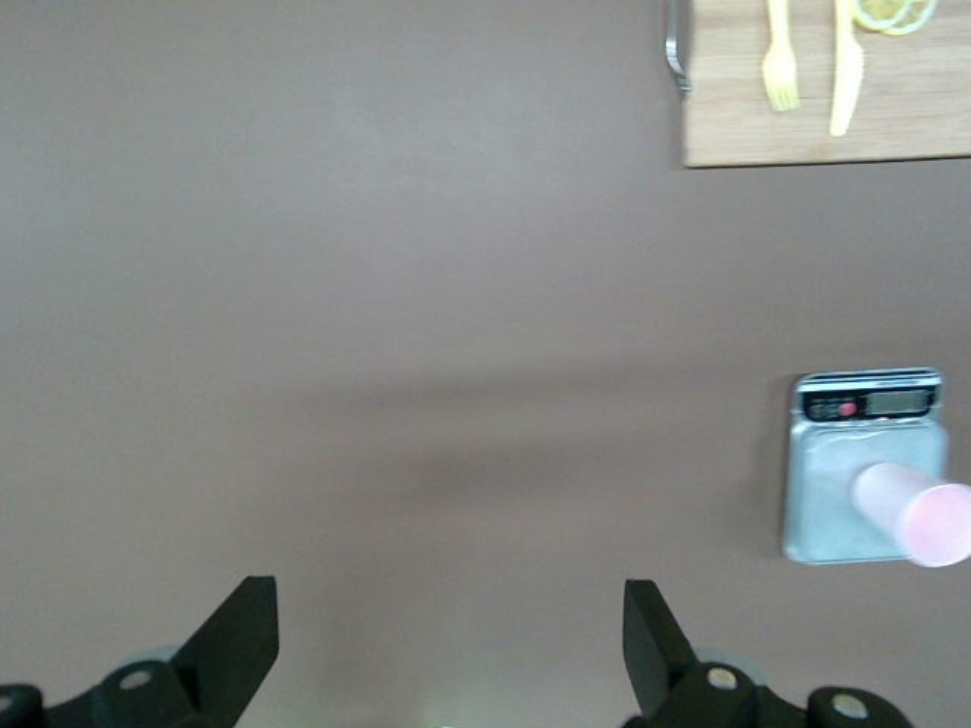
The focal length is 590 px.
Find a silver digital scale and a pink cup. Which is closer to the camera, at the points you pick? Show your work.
Silver digital scale: pixel (857, 420), depth ≈ 57.9 cm
Pink cup: pixel (921, 508), depth ≈ 49.3 cm
Comparison: 49.3 < 57.9
Answer: pink cup
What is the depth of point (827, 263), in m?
0.571
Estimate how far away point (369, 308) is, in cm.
56.9
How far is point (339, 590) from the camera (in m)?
0.628
